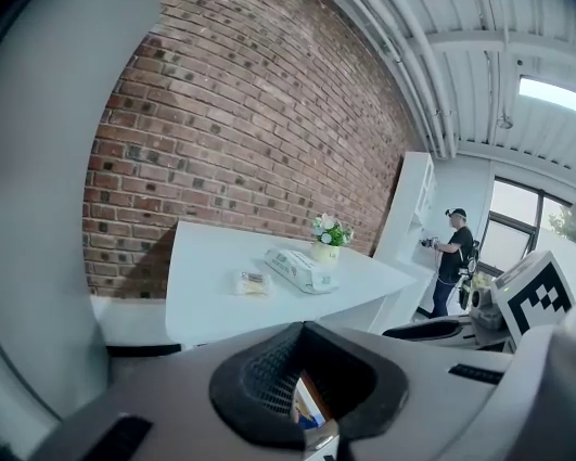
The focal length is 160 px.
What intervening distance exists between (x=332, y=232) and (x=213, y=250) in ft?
1.33

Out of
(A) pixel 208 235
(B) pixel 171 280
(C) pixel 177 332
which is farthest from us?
(A) pixel 208 235

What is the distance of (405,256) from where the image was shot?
1835mm

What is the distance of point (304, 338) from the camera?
91 millimetres

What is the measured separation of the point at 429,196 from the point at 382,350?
7.692 ft

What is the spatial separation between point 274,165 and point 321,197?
385 millimetres

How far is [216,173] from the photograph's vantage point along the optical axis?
0.66m

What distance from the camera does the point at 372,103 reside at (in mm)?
1062

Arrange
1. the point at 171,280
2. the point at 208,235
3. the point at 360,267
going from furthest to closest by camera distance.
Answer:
the point at 360,267 → the point at 208,235 → the point at 171,280

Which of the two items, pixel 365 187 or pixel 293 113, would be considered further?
pixel 365 187

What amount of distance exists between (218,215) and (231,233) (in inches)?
4.54

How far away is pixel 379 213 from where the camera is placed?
60.63 inches

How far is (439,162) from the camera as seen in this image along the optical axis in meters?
2.05

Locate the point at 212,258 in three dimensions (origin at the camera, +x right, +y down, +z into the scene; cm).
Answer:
(-18.5, 6.6, 37.7)

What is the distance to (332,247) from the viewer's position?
621 mm

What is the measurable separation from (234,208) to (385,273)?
0.82m

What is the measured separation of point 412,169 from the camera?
1398mm

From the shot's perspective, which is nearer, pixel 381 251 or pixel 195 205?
pixel 195 205

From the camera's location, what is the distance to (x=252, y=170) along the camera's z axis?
0.74m

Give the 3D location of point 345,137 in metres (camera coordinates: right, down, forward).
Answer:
(0.378, -0.639, 1.002)

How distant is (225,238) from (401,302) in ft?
5.32

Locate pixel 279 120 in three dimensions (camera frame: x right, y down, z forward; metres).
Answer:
(-0.048, -0.540, 0.736)
